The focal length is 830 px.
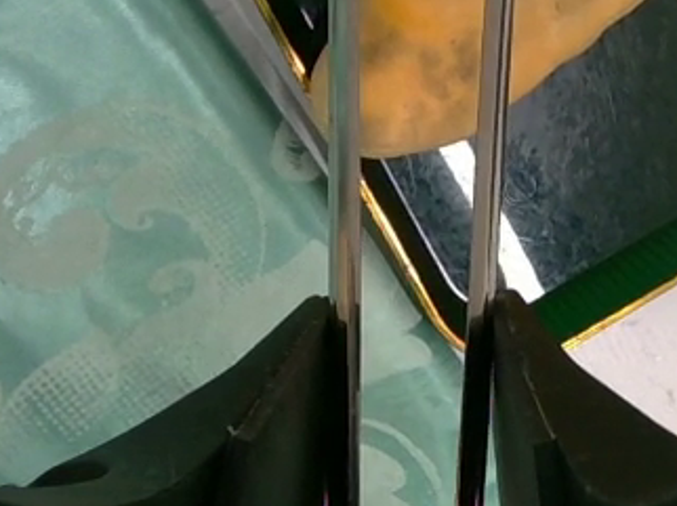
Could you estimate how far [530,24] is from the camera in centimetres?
19.8

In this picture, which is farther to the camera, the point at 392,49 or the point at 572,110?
the point at 572,110

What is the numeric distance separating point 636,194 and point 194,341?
143 mm

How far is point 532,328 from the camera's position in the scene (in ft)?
0.391

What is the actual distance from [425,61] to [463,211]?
0.214 ft

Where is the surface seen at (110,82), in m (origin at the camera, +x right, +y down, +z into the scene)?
(-0.060, -0.046, 0.228)

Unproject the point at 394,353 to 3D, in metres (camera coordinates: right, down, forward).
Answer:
(0.017, 0.030, 0.253)

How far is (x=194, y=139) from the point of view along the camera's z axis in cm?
23.3

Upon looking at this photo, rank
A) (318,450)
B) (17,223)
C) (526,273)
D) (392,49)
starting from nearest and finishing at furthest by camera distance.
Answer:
(318,450) → (392,49) → (17,223) → (526,273)

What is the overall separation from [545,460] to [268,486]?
0.026 meters

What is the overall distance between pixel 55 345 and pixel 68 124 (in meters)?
0.062

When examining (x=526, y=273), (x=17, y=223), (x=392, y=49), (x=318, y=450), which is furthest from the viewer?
(x=526, y=273)

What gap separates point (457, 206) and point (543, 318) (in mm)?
44

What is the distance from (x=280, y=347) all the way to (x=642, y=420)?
0.166 feet

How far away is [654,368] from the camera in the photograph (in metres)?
0.273

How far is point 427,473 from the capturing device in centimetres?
26.5

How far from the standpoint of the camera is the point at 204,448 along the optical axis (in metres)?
0.083

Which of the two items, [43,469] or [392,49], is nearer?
[392,49]

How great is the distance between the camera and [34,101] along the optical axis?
22.8cm

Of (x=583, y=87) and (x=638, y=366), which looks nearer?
(x=583, y=87)

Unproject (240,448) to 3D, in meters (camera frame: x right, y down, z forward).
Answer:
(-0.009, 0.019, 0.083)

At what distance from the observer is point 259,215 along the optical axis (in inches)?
9.43

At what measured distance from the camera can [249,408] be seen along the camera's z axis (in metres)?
0.094
